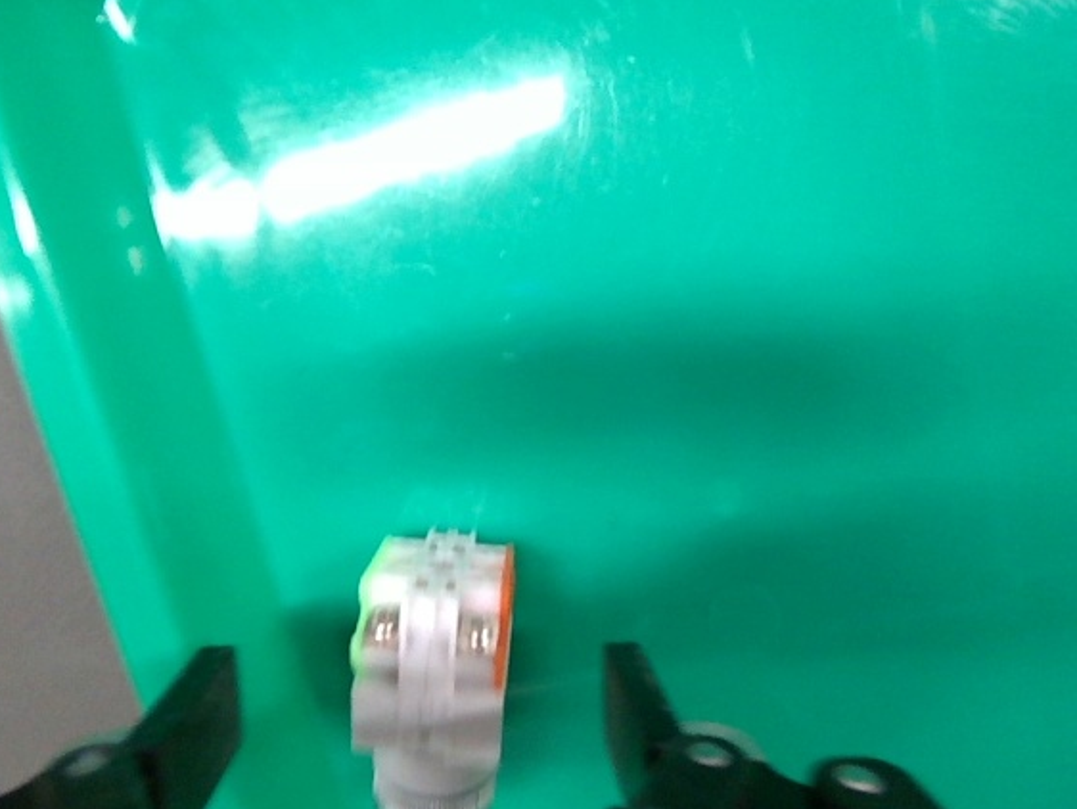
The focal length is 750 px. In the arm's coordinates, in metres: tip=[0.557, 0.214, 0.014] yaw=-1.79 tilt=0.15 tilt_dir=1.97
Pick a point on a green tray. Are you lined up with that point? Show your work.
Green tray: at (652, 271)
Going straight down, the gripper lands at: (422, 703)
Error right in the image: about 0.050 m
Error up in the image: about 0.093 m
Image right, in the arm's axes = (cos(yaw), sin(yaw)) = (cos(-1.79), sin(-1.79)) = (-0.217, -0.976)
Image up, in the arm's axes = (-sin(yaw), cos(yaw)) = (0.976, -0.217)
Move = error right * image right + error up * image up = 0.050 * (-0.217, -0.976) + 0.093 * (0.976, -0.217) = (0.080, -0.069) m
Target = tip + move = (0.557, 0.214) + (0.080, -0.069) = (0.637, 0.145) m
Distance to move = sqrt(0.080^2 + (-0.069)^2) = 0.106 m
Lined up (within 0.02 m)? 0.106 >= 0.02, so no
